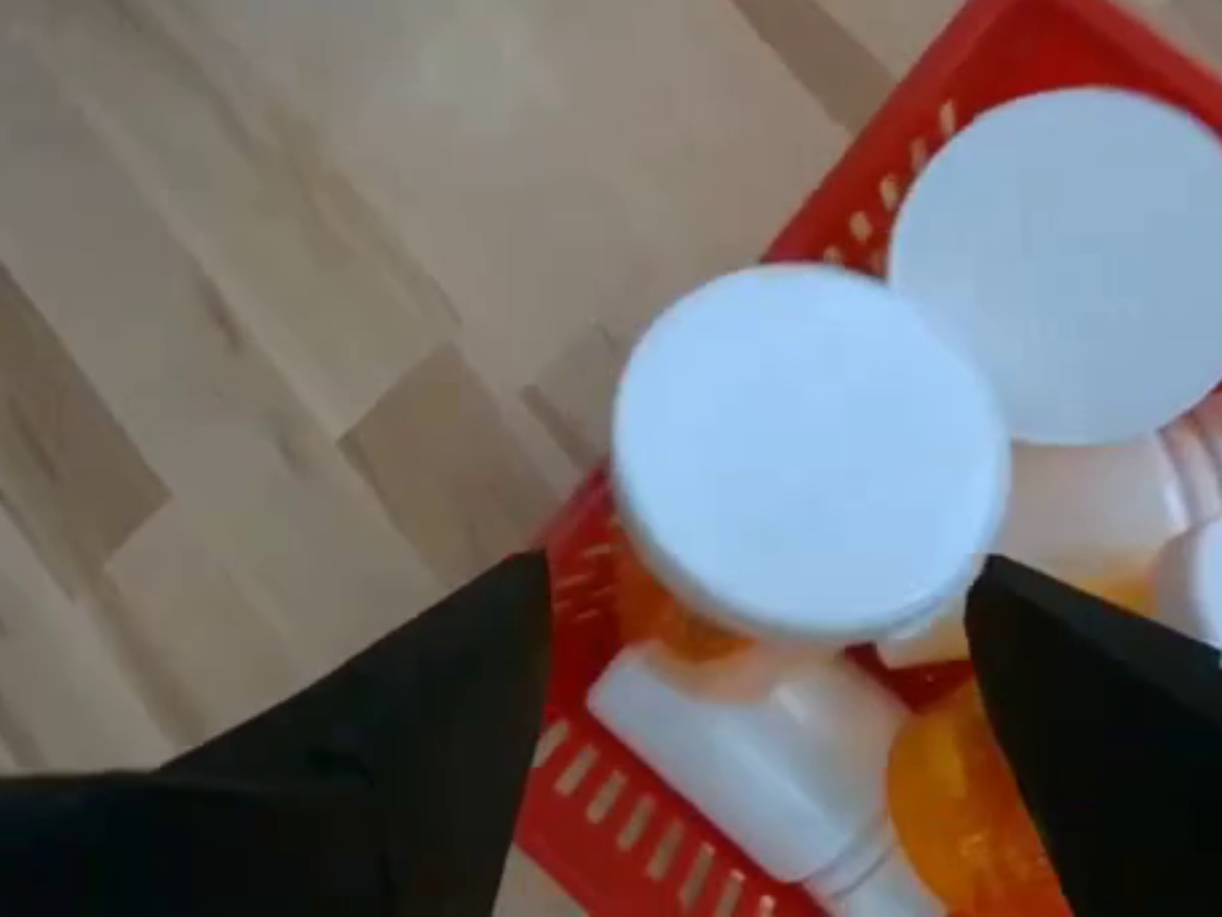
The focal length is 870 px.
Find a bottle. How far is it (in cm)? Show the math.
Position in the image: (771, 757)
Endpoints: (732, 838), (872, 680)
Span in pixels = √((872 − 732)² + (838 − 680)²) = 211 px
Physical span ≈ 3.6 cm
Distance from the camera = focal length × physical span / span in pixels = 870 × 3.6 / 211 = 14.8 cm
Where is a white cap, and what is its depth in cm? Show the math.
Position in the image: (1081, 231)
Endpoints: (979, 116), (1202, 393)
Span in pixels = √((1202 − 979)² + (393 − 116)²) = 356 px
Physical span ≈ 4.3 cm
Distance from the camera = focal length × physical span / span in pixels = 870 × 4.3 / 356 = 10.5 cm
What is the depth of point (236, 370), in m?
0.210
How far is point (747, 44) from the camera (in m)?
0.180
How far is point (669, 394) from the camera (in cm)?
9.4
